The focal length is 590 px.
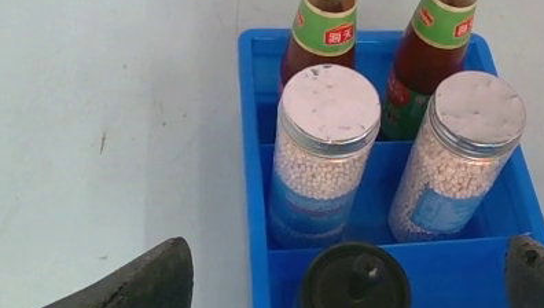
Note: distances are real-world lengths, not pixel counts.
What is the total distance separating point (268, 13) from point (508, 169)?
0.949 ft

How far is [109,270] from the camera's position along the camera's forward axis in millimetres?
440

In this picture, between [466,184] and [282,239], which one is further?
[282,239]

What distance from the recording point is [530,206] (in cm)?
38.3

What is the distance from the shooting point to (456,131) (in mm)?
330

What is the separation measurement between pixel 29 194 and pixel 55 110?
0.258 ft

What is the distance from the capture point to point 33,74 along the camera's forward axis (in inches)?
20.92

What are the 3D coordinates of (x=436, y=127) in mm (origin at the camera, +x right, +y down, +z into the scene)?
(98, -16, 341)

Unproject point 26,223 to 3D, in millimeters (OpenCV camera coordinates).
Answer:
(-176, 52, 457)

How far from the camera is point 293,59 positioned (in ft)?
1.319

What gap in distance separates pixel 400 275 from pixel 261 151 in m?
0.135

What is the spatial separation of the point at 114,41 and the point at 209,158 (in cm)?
14.9

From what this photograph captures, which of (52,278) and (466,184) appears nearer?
(466,184)

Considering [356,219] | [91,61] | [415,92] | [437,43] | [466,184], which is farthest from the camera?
[91,61]

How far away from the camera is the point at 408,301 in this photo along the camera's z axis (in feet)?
1.035

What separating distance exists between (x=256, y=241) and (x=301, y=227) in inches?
2.10

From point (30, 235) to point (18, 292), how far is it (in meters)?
0.043

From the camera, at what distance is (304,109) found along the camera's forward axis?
333 mm

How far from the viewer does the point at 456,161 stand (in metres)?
0.343

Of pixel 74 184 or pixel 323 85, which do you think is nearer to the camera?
pixel 323 85

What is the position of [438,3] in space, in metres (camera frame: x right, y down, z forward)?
(0.109, -0.097, 0.376)

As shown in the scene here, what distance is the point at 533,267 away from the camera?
0.388 ft

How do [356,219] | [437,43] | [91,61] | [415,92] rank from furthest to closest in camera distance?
[91,61] → [356,219] → [415,92] → [437,43]
